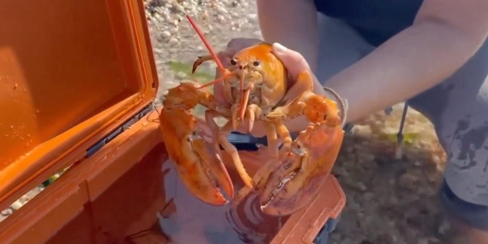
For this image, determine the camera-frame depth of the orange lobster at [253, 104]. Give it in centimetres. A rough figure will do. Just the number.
114
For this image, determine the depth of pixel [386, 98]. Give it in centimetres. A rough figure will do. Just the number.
143
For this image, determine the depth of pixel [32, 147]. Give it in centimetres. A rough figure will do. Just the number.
135
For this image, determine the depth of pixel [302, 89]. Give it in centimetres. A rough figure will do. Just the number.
118
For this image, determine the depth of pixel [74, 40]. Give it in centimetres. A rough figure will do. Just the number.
137
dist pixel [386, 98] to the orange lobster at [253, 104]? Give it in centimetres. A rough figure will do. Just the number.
36
